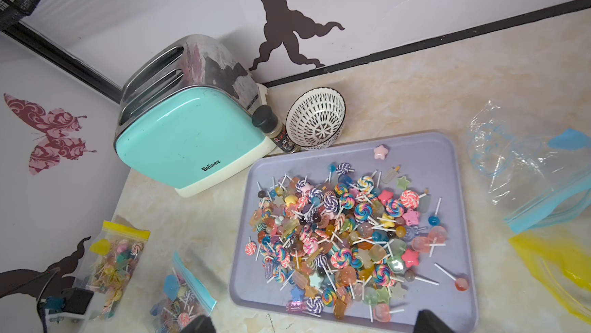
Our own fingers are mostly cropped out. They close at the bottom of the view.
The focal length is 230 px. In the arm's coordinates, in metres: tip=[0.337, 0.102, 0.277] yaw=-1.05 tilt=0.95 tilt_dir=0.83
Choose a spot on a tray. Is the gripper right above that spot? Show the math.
Tray: at (437, 152)
Spot straight below the gripper: (388, 315)
Gap right in the image ≈ 0.102 m
Gap up in the image ≈ 0.223 m
Image right, in the arm's axes = (cos(yaw), sin(yaw)) = (cos(-1.05), sin(-1.05)) = (0.498, -0.867)
Image up, in the arm's axes = (-sin(yaw), cos(yaw)) = (0.867, 0.498)
Move = gap right × image right + gap up × image up = 0.102 × (0.498, -0.867) + 0.223 × (0.867, 0.498) = (0.244, 0.023) m
Target = tip + move = (0.337, 0.102) + (0.244, 0.023) = (0.581, 0.125) m
Distance to move = √(0.244² + 0.023²) = 0.245 m
Lined up (within 0.02 m)? 0.245 ≥ 0.02, so no
